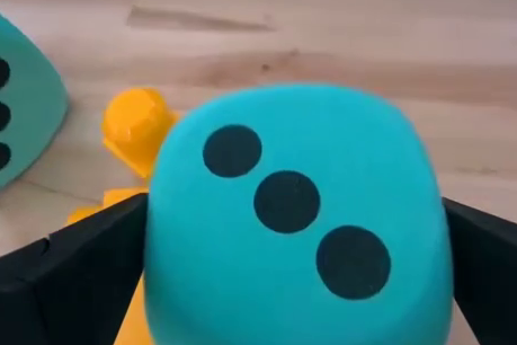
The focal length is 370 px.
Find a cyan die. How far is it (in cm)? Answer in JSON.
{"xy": [296, 229], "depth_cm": 8.6}
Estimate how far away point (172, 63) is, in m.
0.231
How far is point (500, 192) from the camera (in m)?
0.172
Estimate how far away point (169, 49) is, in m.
0.237
